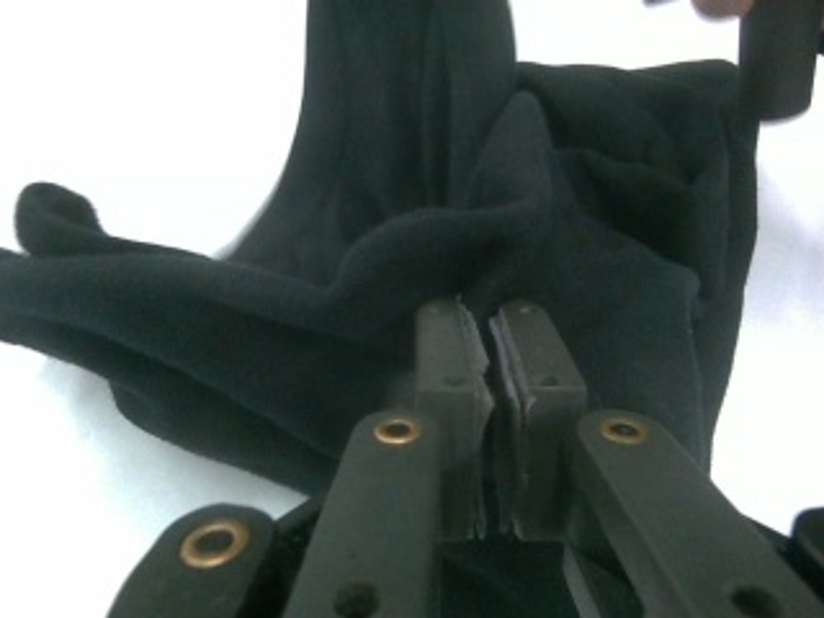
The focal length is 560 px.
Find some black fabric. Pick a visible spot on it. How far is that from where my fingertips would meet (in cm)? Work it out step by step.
Where the fingertips would meet: at (467, 346), depth ≈ 11.4 cm
Black fabric: at (627, 196), depth ≈ 20.0 cm
Forward = object depth − fingertip depth = 20.0 − 11.4 = 8.6 cm
Right of the fingertips ≈ 6.5 cm
Down from the fingertips ≈ -4.8 cm
Distance = √(forward² + right² + down²) = √(8.6² + 6.5² + (-4.8)²) = 11.8 cm
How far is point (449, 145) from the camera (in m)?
0.20
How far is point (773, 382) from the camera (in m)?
0.23
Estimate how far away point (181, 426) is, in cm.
16.0
